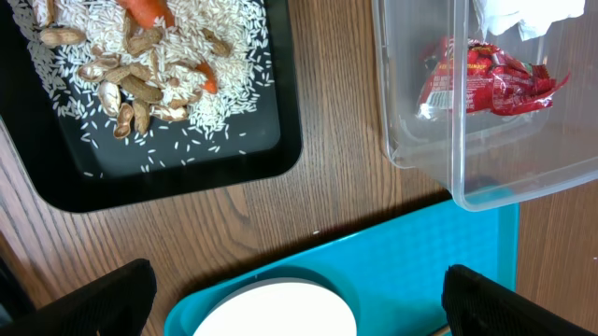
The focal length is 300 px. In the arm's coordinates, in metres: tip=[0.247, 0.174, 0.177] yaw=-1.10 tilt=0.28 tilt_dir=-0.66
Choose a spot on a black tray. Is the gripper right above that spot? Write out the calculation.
Black tray: pixel (57, 157)
Going straight down, the gripper lands at: (245, 139)
Gap right in the image ≈ -0.140 m
Gap up in the image ≈ -0.003 m
Image right, in the arm's axes = (cos(yaw), sin(yaw)) = (cos(-1.10), sin(-1.10)) = (0.454, -0.891)
Image up, in the arm's axes = (-sin(yaw), cos(yaw)) = (0.891, 0.454)
Move = gap right * image right + gap up * image up = -0.140 * (0.454, -0.891) + (-0.003) * (0.891, 0.454) = (-0.066, 0.123) m
New position = tip + move = (0.247, 0.174) + (-0.066, 0.123) = (0.181, 0.297) m
Distance to move = sqrt((-0.066)^2 + 0.123^2) = 0.140 m
Lined up (within 0.02 m)? 0.140 >= 0.02, so no
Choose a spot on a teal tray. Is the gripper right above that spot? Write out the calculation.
Teal tray: pixel (380, 266)
Going straight down, the gripper lands at: (245, 139)
Gap right in the image ≈ 0.145 m
Gap up in the image ≈ -0.157 m
Image right, in the arm's axes = (cos(yaw), sin(yaw)) = (cos(-1.10), sin(-1.10)) = (0.454, -0.891)
Image up, in the arm's axes = (-sin(yaw), cos(yaw)) = (0.891, 0.454)
Move = gap right * image right + gap up * image up = 0.145 * (0.454, -0.891) + (-0.157) * (0.891, 0.454) = (-0.074, -0.200) m
New position = tip + move = (0.247, 0.174) + (-0.074, -0.200) = (0.173, -0.026) m
Distance to move = sqrt((-0.074)^2 + (-0.200)^2) = 0.213 m
Lined up (within 0.02 m)? 0.213 >= 0.02, so no
